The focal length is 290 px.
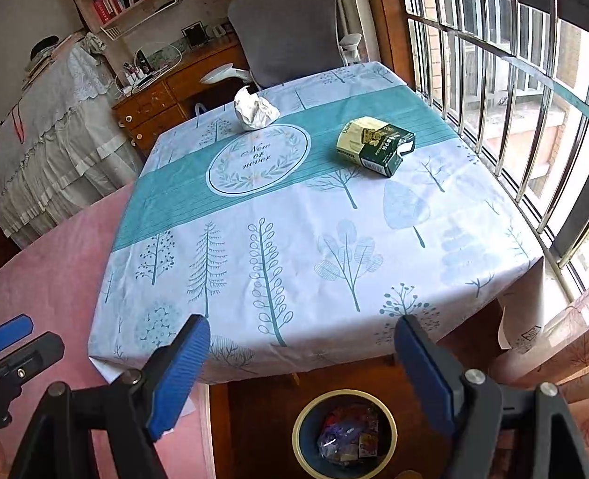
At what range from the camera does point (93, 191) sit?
142.8 centimetres

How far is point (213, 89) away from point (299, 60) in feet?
1.765

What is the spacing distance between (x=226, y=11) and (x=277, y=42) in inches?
26.32

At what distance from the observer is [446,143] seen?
385 millimetres

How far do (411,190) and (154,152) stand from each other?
25.76 inches

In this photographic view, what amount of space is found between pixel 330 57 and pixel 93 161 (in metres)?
1.345

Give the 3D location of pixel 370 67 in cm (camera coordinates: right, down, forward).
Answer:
(19.5, -44.8, 62.9)

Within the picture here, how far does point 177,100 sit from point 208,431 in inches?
55.36

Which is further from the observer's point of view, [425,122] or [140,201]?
[140,201]

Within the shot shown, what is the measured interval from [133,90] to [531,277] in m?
1.683

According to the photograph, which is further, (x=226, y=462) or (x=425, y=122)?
(x=226, y=462)

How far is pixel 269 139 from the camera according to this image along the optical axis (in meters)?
0.528

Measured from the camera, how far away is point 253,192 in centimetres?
44.4

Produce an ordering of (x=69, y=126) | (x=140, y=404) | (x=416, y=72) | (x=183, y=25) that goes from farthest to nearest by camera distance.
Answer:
(x=183, y=25), (x=69, y=126), (x=416, y=72), (x=140, y=404)

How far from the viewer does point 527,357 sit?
0.397 metres

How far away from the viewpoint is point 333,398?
61.1cm

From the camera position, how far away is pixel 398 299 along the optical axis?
0.901 ft

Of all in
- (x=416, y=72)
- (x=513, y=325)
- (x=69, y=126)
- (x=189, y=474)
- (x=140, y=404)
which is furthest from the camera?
(x=69, y=126)

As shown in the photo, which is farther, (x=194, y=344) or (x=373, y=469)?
(x=373, y=469)

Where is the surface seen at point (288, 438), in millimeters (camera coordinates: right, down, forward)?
(-24, 638, 760)

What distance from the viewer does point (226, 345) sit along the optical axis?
30.5 cm

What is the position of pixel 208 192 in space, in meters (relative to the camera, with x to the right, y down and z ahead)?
(-0.151, -0.082, 0.483)

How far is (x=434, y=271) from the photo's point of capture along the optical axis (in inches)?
10.96
